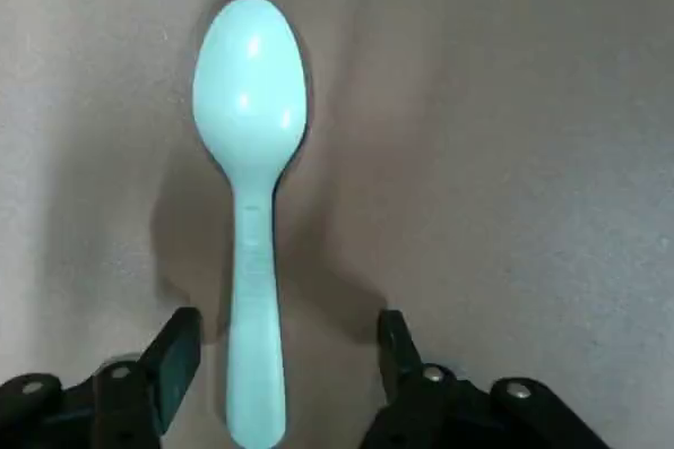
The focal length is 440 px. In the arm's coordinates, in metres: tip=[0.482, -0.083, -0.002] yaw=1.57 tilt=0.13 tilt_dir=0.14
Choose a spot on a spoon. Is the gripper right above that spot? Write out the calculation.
Spoon: at (250, 95)
Going straight down, the gripper lands at: (291, 324)
Error right in the picture: about -0.009 m
Error up in the picture: about 0.082 m
Picture right, in the arm's axes = (cos(yaw), sin(yaw)) = (cos(1.57), sin(1.57)) = (0.001, 1.000)
Picture up, in the arm's axes = (-sin(yaw), cos(yaw)) = (-1.000, 0.001)
Move = error right * picture right + error up * picture up = -0.009 * (0.001, 1.000) + 0.082 * (-1.000, 0.001) = (-0.082, -0.009) m
Target = tip + move = (0.482, -0.083) + (-0.082, -0.009) = (0.400, -0.092) m
Distance to move = sqrt((-0.082)^2 + (-0.009)^2) = 0.082 m
Lined up (within 0.02 m)? 0.082 >= 0.02, so no
